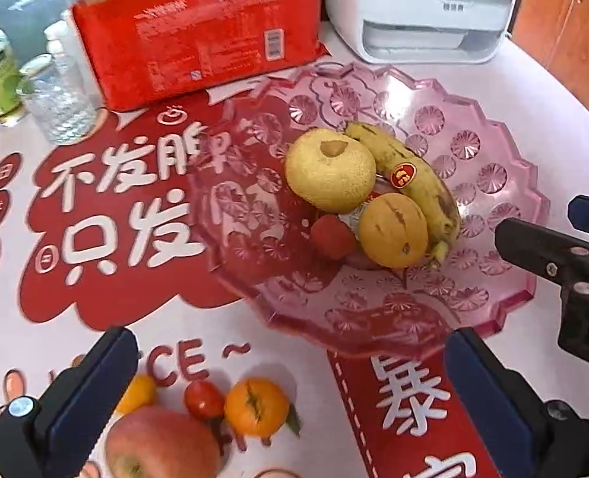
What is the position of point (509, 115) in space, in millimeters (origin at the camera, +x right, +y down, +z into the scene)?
(278, -156, 392)

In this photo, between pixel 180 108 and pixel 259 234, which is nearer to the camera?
pixel 259 234

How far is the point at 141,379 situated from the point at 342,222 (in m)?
0.179

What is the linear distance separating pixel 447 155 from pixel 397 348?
0.666 feet

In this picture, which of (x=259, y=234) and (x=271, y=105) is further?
(x=271, y=105)

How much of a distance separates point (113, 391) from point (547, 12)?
7.399ft

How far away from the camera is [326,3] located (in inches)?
17.49

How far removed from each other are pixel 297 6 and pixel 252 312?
13.21 inches

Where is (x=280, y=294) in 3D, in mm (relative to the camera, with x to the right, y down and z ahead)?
(-8, 33, 214)

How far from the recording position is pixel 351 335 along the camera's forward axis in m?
0.186

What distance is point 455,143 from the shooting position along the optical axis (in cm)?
30.4

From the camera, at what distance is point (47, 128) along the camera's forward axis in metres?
0.352

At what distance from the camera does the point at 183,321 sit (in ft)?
0.846

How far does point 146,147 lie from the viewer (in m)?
0.358

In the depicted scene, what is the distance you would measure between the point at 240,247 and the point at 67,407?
0.174 meters

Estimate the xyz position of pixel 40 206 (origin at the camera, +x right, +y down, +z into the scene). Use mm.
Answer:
(-270, -33, 319)

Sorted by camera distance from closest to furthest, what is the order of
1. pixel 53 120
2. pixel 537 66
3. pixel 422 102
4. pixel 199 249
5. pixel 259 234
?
pixel 259 234 → pixel 199 249 → pixel 422 102 → pixel 53 120 → pixel 537 66

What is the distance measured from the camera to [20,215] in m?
0.312

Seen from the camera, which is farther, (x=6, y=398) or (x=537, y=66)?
(x=537, y=66)

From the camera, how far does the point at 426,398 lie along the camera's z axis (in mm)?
227

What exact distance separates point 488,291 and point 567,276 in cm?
11.9

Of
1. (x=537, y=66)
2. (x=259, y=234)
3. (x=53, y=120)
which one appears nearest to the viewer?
(x=259, y=234)

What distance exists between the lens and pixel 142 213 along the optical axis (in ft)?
1.023
